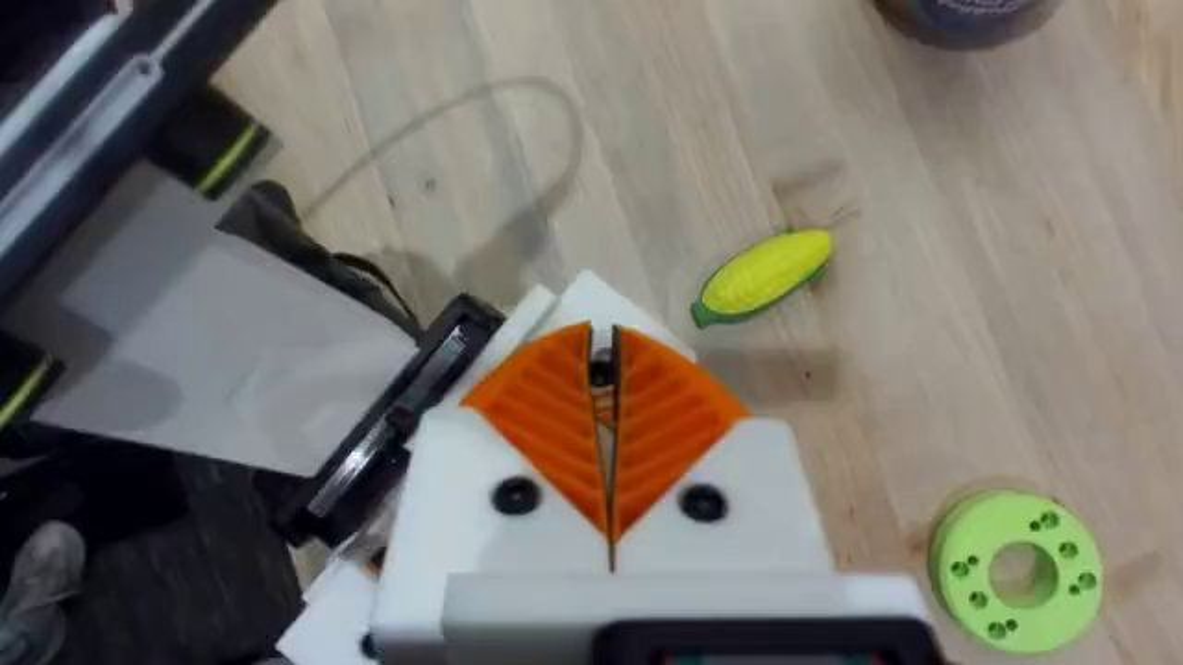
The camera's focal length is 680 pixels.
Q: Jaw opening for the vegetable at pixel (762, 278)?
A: ~3.8 centimeters
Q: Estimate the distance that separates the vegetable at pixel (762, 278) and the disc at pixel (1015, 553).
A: ~22.3 centimeters
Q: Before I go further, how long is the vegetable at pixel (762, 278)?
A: ~9.5 centimeters
